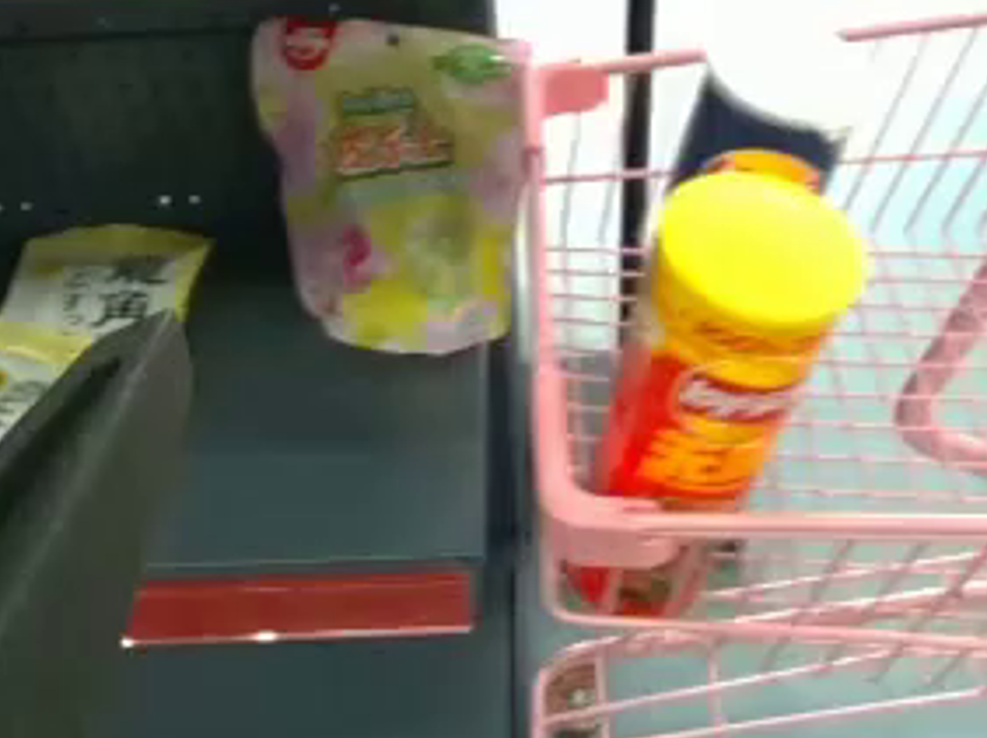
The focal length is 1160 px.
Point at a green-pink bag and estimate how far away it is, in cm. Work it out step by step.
Position in the image: (372, 180)
Endpoints: (386, 22), (386, 351)
Size in pixels = 351 − 22 = 329 px
Actual size ≈ 20.1 cm
Distance from the camera = focal length × actual size ÷ size in pixels = 1160 × 20.1 ÷ 329 = 70.9 cm
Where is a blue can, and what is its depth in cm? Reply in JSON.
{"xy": [768, 113], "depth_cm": 44.0}
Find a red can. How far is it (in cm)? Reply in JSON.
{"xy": [712, 393], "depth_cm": 38.6}
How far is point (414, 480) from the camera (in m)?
0.688
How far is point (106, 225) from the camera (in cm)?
81.9
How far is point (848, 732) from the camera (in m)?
1.114
